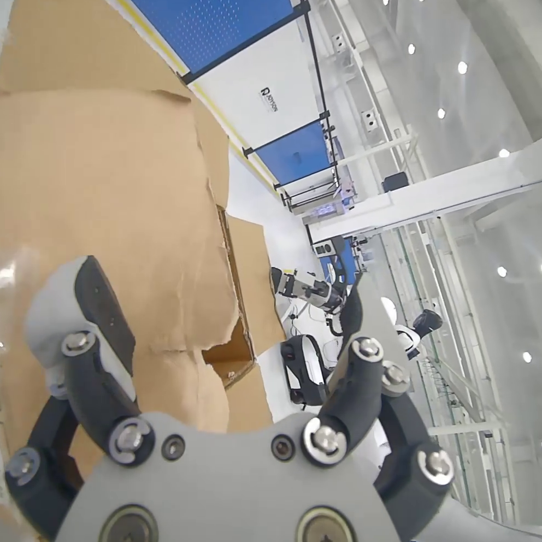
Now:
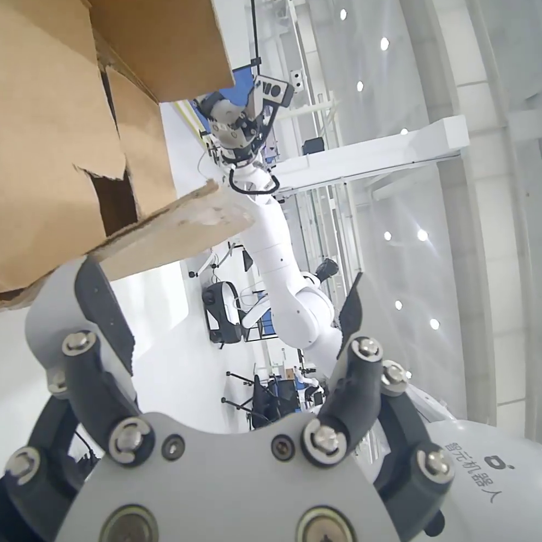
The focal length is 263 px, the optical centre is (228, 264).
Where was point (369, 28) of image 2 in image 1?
[442, 56]
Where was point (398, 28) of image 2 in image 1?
[475, 50]
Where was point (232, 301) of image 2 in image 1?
[314, 358]
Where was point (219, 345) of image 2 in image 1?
[301, 406]
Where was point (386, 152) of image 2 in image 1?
[485, 178]
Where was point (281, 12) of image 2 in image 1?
[345, 62]
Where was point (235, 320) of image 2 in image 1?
[318, 380]
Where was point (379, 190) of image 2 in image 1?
[483, 219]
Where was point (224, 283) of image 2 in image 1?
[305, 337]
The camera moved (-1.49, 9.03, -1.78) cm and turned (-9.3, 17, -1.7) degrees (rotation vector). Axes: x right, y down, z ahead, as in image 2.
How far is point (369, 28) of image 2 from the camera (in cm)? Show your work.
Match in image 1: (442, 56)
Lens distortion: too large to triangulate
Estimated depth ≈ 544.2 cm
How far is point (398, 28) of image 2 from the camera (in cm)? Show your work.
Match in image 1: (475, 50)
Lens distortion: too large to triangulate
Estimated depth ≈ 493.4 cm
